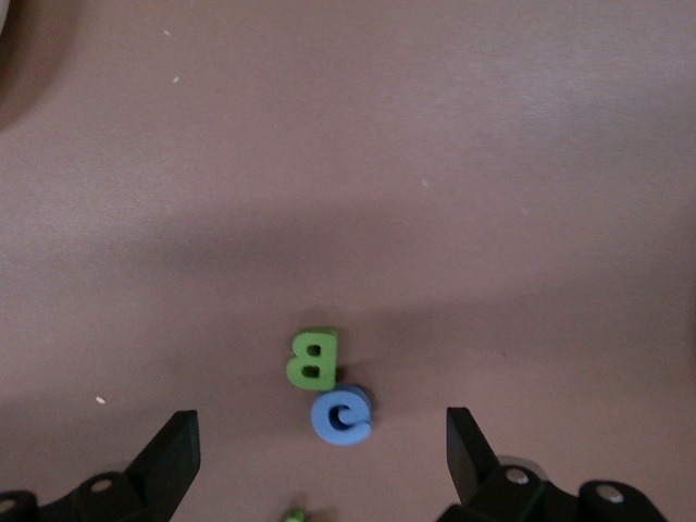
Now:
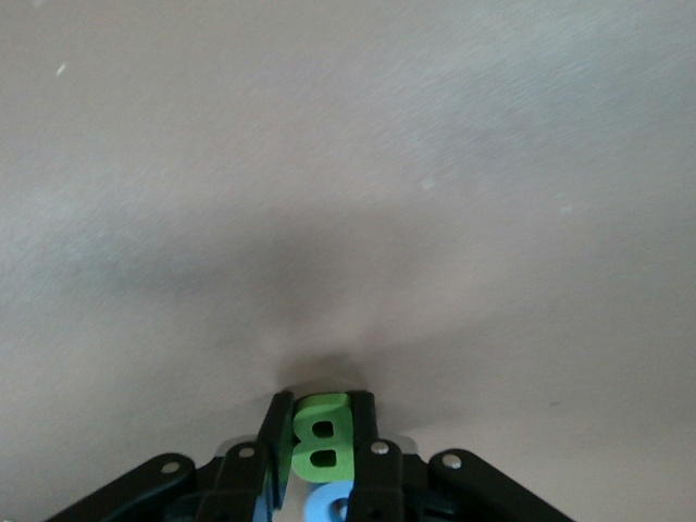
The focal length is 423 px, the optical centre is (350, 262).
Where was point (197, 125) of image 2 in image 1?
[265, 125]
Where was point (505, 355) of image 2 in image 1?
[469, 314]
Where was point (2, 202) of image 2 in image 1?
[123, 167]
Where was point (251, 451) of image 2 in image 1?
on the gripper
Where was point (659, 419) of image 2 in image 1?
[582, 376]
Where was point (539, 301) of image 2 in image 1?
[498, 277]
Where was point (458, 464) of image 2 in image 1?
on the gripper
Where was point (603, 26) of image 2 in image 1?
[560, 81]
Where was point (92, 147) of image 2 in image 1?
[190, 134]
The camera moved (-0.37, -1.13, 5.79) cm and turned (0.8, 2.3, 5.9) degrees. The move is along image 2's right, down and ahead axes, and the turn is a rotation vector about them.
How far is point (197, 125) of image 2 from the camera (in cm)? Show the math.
Same point in image 1: (265, 125)
Lens distortion: small
Corrected for the turn = (265, 125) rotated by (-0.8, -2.3, -5.9) degrees = (234, 141)
Disparity in x = 234 - 197 = 37 px
Pixels from centre = 234 - 350 = -116 px
Depth = (focal length * move right - pixels from centre * move ahead) / disparity = (423 * (-0.37) - (-116) * 5.79) / 37 = (-156.51 - (-671.64)) / 37 = 515.13 / 37 = 13.9 cm
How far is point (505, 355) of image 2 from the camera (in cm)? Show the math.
Same point in image 1: (469, 314)
Lens distortion: small
Corrected for the turn = (469, 314) rotated by (-0.8, -2.3, -5.9) degrees = (456, 308)
Disparity in x = 456 - 505 = -49 px
Pixels from centre = 456 - 350 = 106 px
Depth = (focal length * move right - pixels from centre * move ahead) / disparity = (423 * (-0.37) - 106 * 5.79) / (-49) = (-156.51 - 613.74) / (-49) = -770.25 / (-49) = 15.7 cm
